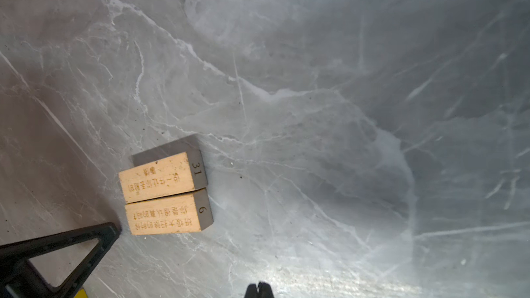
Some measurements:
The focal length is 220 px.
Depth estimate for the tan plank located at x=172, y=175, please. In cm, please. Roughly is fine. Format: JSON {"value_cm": 15}
